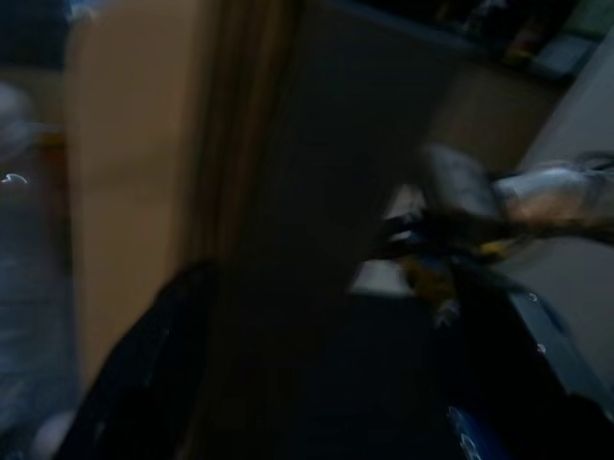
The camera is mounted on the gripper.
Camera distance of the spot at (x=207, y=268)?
That's 3.8 inches.

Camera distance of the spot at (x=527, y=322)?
That's 2.9 inches.

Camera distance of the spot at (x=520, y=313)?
That's 3.0 inches.

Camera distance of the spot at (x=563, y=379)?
That's 2.6 inches.

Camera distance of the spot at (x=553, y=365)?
That's 2.6 inches.

